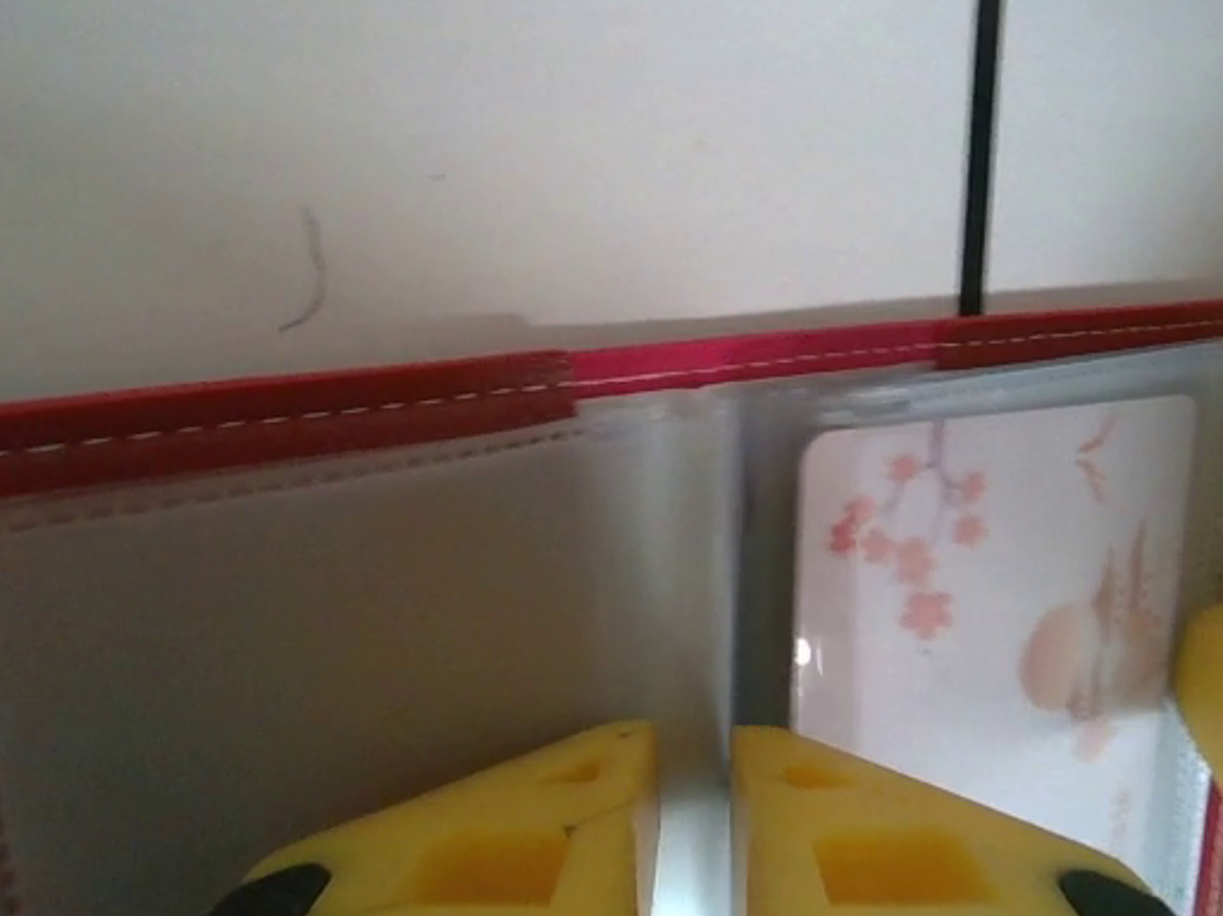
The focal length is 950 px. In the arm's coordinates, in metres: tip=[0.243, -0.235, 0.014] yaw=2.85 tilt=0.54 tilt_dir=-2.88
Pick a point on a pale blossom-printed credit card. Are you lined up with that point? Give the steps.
Pale blossom-printed credit card: pixel (988, 561)
Spot straight below the gripper: (681, 755)
Offset right in the picture ~ 0.038 m
Offset up in the picture ~ 0.016 m
Picture right, in the arm's axes = (cos(yaw), sin(yaw)) = (cos(2.85), sin(2.85)) = (-0.958, 0.287)
Picture up, in the arm's axes = (-sin(yaw), cos(yaw)) = (-0.287, -0.958)
Move = offset right * picture right + offset up * picture up = 0.038 * (-0.958, 0.287) + 0.016 * (-0.287, -0.958) = (-0.041, -0.004) m
Target = tip + move = (0.243, -0.235) + (-0.041, -0.004) = (0.202, -0.239) m
Distance to move = sqrt((-0.041)**2 + (-0.004)**2) = 0.041 m
Lined up (within 0.02 m)? 0.041 >= 0.02, so no
